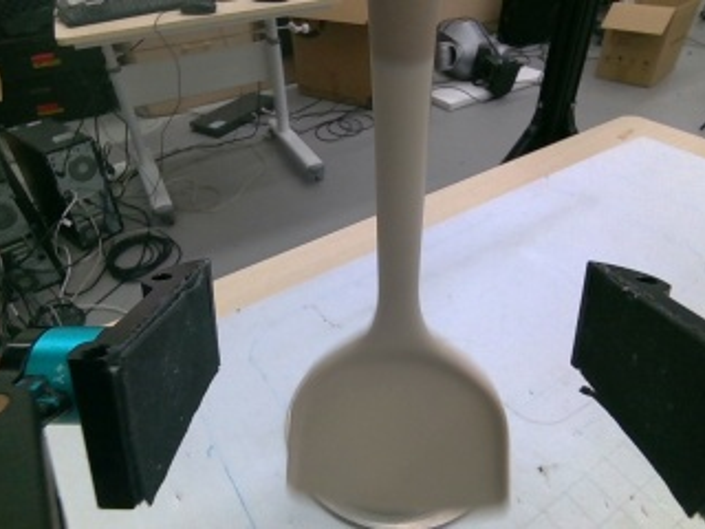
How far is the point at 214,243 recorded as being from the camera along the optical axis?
1556 mm

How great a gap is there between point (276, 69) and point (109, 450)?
197.6 centimetres

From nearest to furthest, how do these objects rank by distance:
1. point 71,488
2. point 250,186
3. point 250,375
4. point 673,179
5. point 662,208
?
1. point 71,488
2. point 250,375
3. point 662,208
4. point 673,179
5. point 250,186

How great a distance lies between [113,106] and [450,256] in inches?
96.31

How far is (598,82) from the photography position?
8.627 ft

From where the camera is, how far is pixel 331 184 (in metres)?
1.814

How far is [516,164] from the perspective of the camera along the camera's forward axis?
0.625 metres

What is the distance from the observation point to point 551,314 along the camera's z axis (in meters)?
0.409

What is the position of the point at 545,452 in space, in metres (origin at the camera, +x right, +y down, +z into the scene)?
(0.127, 0.124, 0.315)

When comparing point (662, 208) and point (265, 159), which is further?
point (265, 159)

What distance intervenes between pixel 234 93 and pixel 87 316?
148.2cm

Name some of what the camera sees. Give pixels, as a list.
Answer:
- hanging spatula [399, 406]

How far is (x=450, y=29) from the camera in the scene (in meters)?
2.472

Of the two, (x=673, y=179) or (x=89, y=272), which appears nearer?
(x=673, y=179)

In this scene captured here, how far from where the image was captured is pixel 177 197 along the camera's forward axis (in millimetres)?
1780

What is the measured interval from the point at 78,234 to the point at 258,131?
99.1cm

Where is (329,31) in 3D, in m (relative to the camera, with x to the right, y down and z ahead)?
(-0.109, -1.086, 2.224)

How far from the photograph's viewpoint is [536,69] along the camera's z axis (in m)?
2.715
